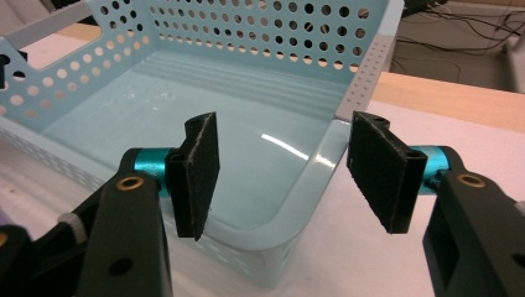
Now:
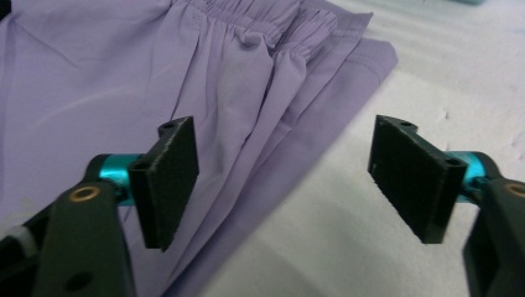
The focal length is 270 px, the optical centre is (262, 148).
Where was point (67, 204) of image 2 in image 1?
on the gripper
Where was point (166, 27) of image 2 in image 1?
out of view
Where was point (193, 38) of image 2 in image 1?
out of view
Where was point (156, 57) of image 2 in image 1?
out of view
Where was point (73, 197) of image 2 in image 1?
on the gripper
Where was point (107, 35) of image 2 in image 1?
out of view
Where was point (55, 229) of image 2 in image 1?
on the gripper
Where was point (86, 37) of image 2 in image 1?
out of view
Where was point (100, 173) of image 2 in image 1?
on the gripper
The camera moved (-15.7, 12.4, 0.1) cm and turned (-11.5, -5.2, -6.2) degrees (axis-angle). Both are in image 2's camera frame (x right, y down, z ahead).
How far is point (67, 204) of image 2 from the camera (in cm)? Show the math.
In image 1: it moves with the camera, so can't triangulate
Depth: about 6.2 cm
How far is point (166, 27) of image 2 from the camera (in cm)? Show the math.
In image 1: out of view, so can't triangulate
Depth: about 16.2 cm
